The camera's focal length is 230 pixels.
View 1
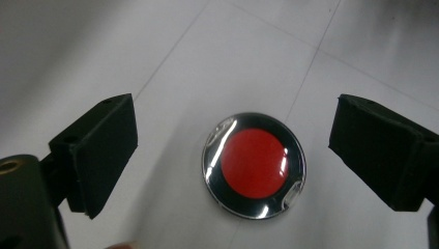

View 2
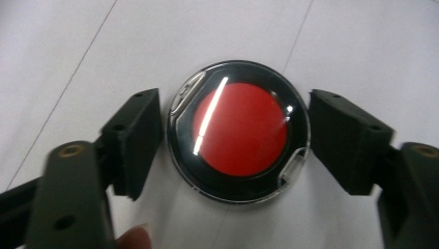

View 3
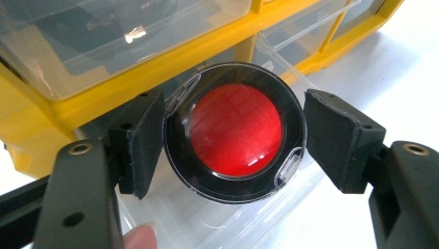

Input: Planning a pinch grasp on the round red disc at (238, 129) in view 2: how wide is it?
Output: 4.1 centimetres
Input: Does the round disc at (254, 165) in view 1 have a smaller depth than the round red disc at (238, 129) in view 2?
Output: nope
